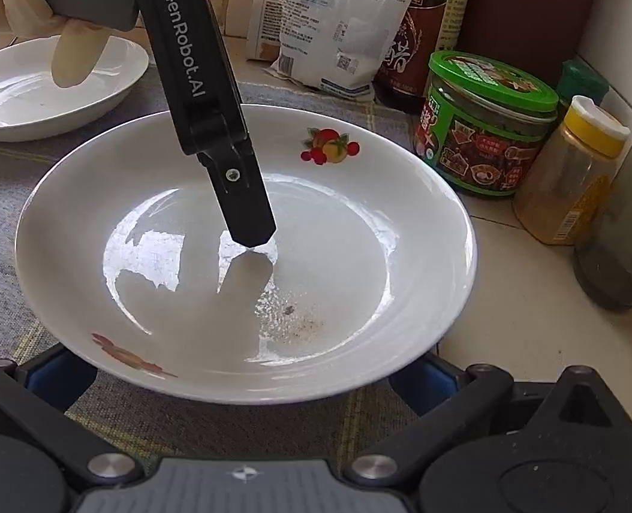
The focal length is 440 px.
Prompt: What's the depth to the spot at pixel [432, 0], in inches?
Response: The spot at pixel [432, 0] sits about 12.3 in away.

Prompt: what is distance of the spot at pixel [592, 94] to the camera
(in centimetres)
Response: I'd estimate 27.0 cm.

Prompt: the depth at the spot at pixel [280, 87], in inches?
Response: It's about 15.2 in away.

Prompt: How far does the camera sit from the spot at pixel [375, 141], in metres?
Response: I'd say 0.197 m.

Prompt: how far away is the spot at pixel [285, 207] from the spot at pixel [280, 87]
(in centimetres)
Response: The distance is about 24.1 cm.

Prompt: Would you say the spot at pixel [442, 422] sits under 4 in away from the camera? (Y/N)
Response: Y

